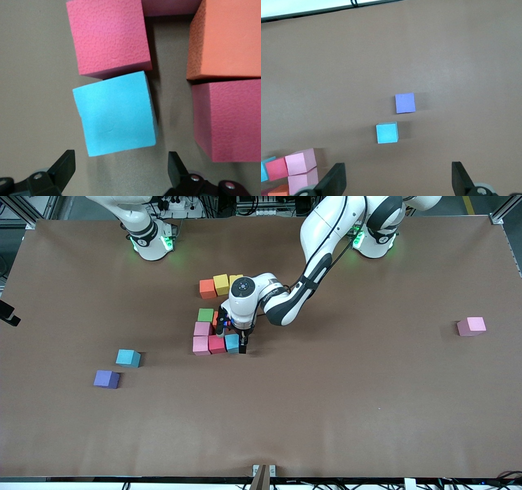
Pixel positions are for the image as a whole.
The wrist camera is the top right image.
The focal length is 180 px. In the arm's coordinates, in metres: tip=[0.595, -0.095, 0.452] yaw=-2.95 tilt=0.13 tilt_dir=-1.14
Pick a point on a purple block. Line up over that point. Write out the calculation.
Purple block: at (405, 102)
Going straight down, the gripper lands at: (411, 118)
Error right in the image ~ -0.016 m
Error up in the image ~ 0.053 m
Image right, in the arm's axes = (cos(yaw), sin(yaw)) = (cos(-2.95), sin(-2.95)) = (-0.982, -0.190)
Image up, in the arm's axes = (-sin(yaw), cos(yaw)) = (0.190, -0.982)
Move = error right * image right + error up * image up = -0.016 * (-0.982, -0.190) + 0.053 * (0.190, -0.982) = (0.026, -0.049) m
New position = tip + move = (0.595, -0.095) + (0.026, -0.049) = (0.621, -0.144) m
Length of the move = sqrt(0.026**2 + (-0.049)**2) = 0.055 m
Lined up already (within 0.02 m)? 0.055 >= 0.02, so no
